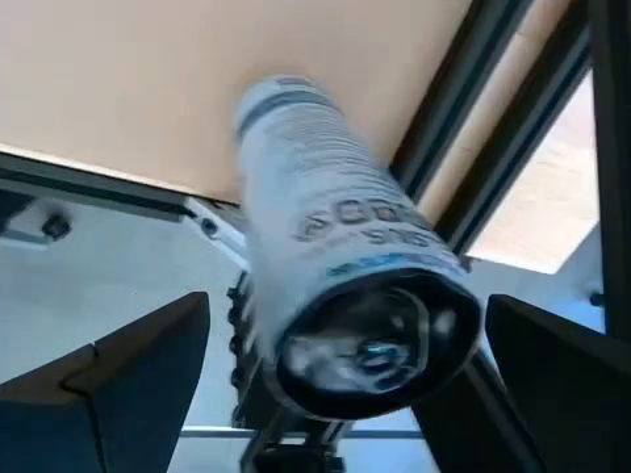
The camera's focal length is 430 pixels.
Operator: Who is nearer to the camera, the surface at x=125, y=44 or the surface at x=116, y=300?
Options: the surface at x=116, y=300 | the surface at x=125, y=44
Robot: the surface at x=125, y=44
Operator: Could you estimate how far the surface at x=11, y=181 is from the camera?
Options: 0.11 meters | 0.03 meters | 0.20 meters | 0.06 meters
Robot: 0.20 meters
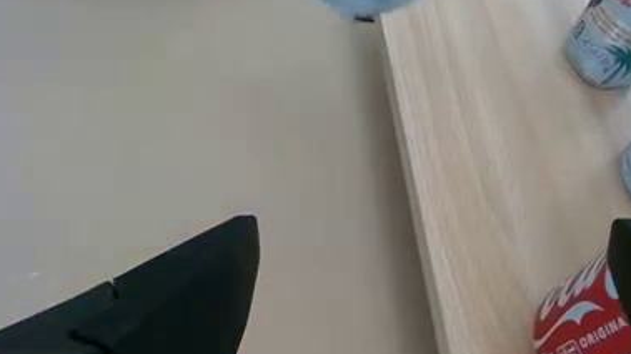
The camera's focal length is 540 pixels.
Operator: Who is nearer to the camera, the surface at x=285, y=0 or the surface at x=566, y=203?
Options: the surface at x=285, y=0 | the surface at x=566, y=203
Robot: the surface at x=566, y=203
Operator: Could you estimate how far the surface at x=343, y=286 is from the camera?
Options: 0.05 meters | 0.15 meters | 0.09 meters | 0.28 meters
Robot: 0.28 meters
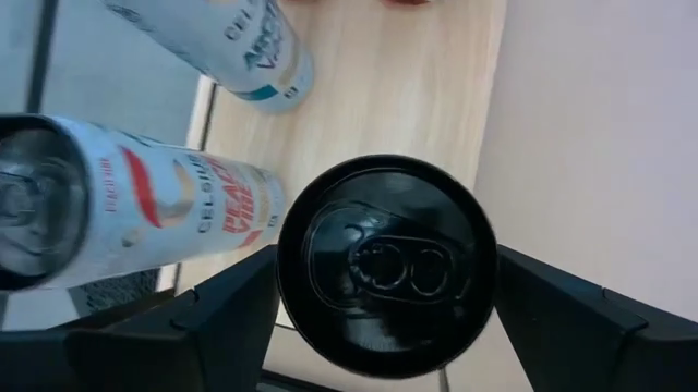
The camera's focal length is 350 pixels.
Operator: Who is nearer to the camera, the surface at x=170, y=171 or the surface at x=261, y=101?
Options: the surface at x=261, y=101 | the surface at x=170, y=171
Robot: the surface at x=170, y=171
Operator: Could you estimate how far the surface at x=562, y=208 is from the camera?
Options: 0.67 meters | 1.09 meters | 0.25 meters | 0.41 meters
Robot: 0.25 meters
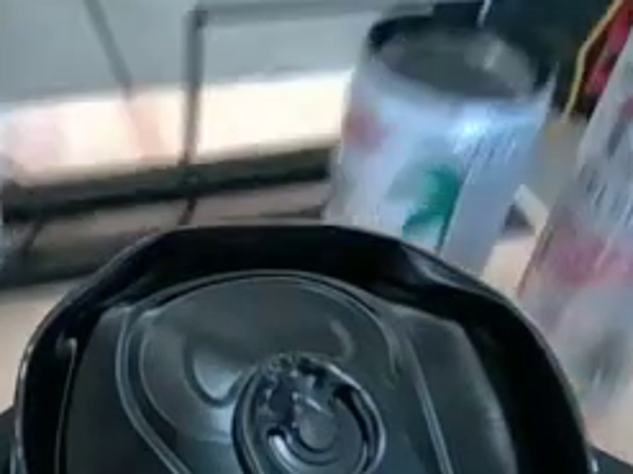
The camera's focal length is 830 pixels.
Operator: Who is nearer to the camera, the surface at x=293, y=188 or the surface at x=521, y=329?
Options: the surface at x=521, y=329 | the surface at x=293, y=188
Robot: the surface at x=521, y=329
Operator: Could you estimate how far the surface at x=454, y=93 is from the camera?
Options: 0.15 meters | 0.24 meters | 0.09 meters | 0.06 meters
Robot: 0.24 meters
